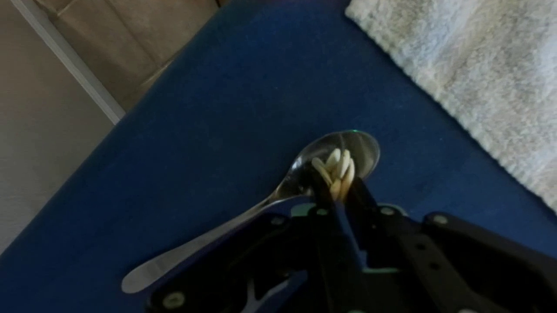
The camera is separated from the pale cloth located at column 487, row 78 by 17.7 cm.
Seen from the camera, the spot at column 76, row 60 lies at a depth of 99.5 cm.
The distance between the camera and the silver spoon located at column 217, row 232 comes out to 19.3 cm.
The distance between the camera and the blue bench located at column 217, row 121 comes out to 18.4 cm.
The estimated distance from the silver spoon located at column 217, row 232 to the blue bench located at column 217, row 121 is 6.7 cm.
